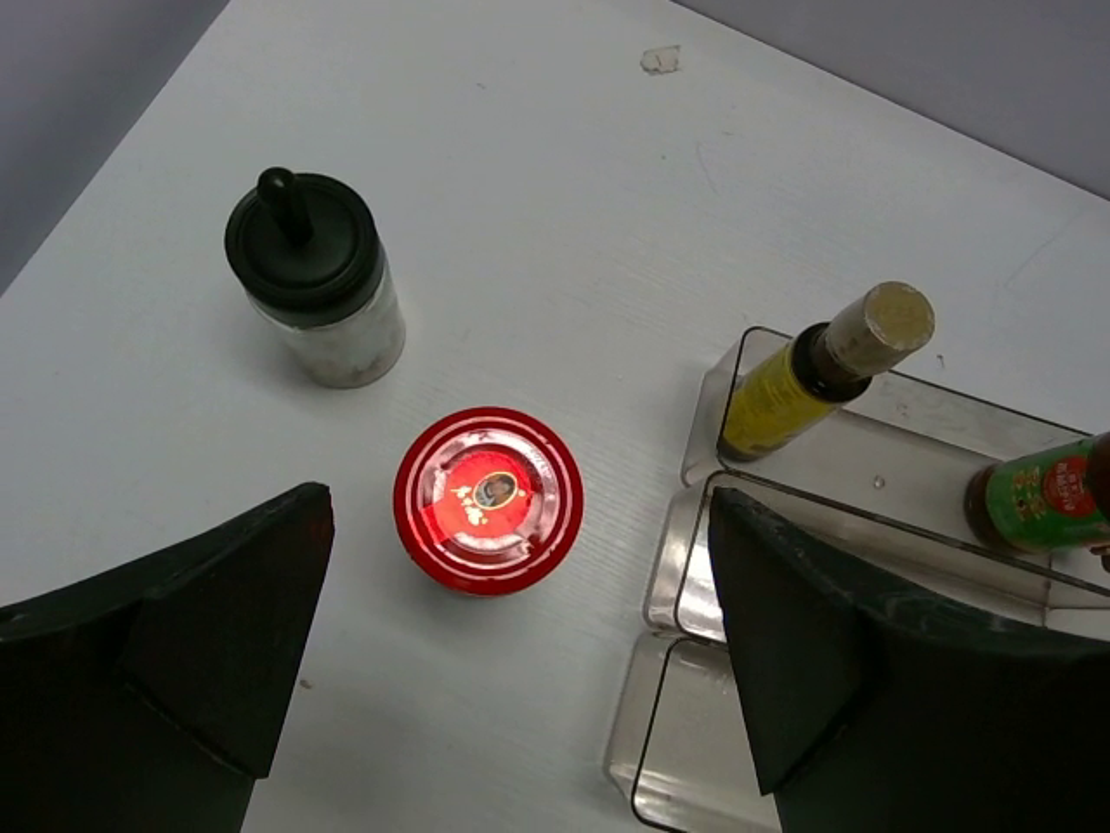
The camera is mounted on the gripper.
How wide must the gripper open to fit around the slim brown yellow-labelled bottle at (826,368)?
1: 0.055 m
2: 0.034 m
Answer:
2
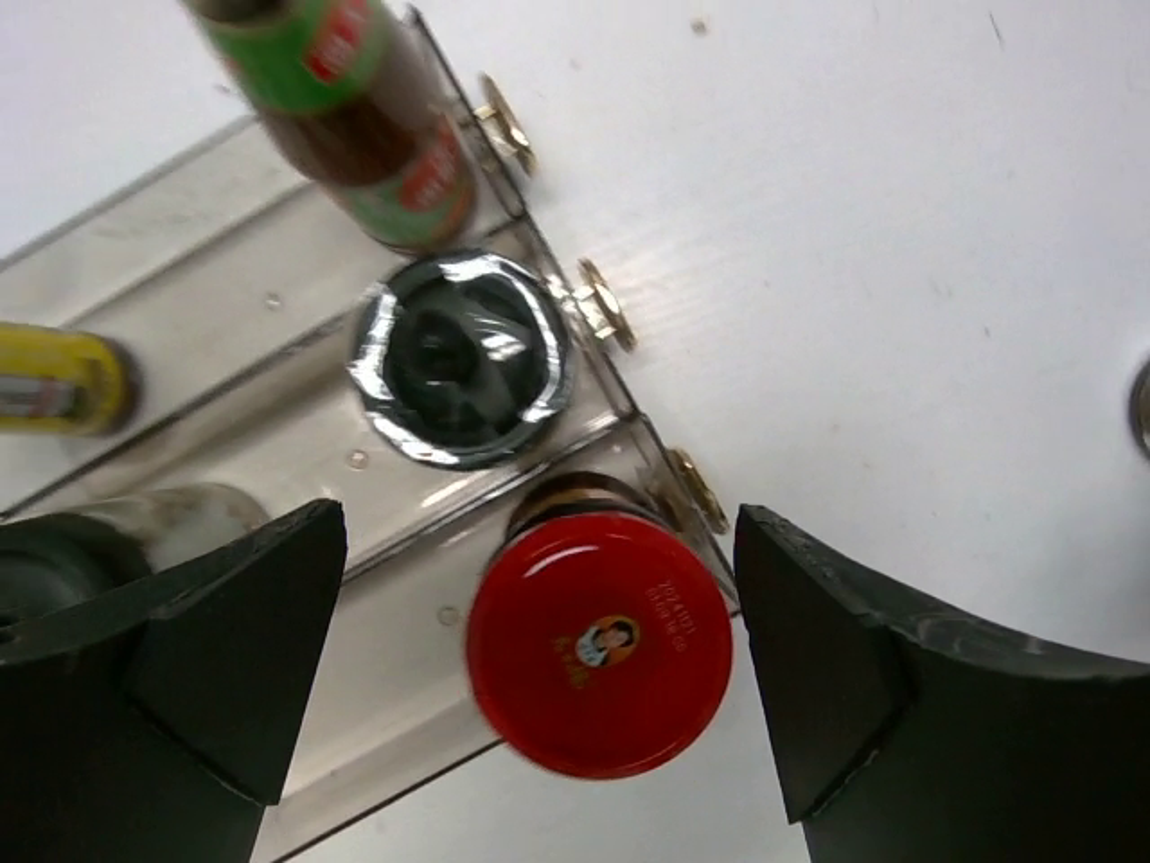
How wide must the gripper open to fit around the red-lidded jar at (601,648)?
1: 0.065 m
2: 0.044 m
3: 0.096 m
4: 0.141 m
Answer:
1
